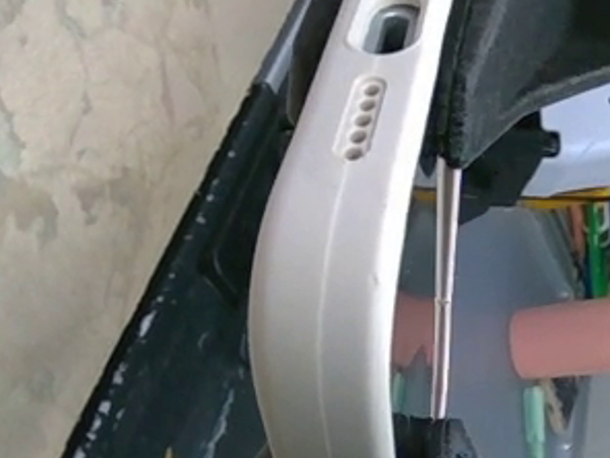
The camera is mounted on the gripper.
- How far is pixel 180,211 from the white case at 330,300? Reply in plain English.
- As the crow flies, pixel 180,211 to the white case at 330,300 is 36.9 cm.
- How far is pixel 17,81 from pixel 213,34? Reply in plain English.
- As the crow flies, pixel 17,81 to pixel 213,34 is 14.1 cm.
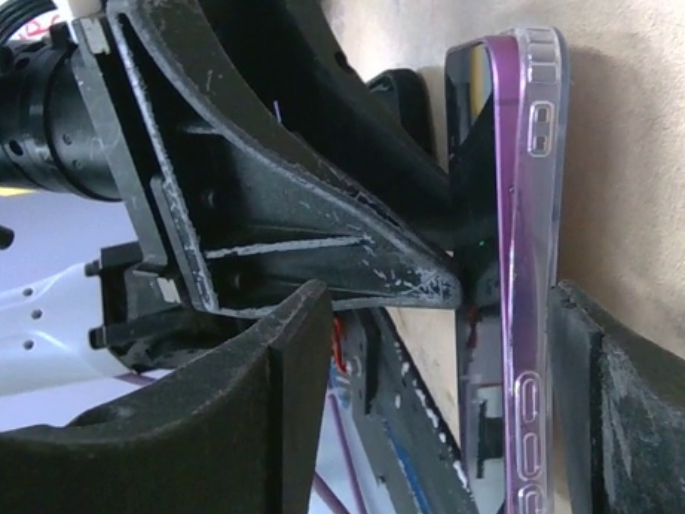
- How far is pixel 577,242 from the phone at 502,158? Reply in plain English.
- As the crow flies, pixel 577,242 to the phone at 502,158 is 4.3 cm.
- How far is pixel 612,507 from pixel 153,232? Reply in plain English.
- As the crow flies, pixel 612,507 to pixel 153,232 is 16.0 cm.
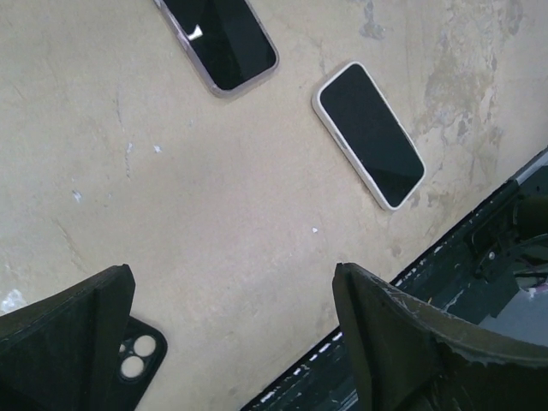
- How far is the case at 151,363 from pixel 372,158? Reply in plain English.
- As the crow flies, the case at 151,363 to pixel 372,158 is 27.8 cm.
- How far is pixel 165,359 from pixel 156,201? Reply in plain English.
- As the crow flies, pixel 165,359 to pixel 156,201 is 12.7 cm.
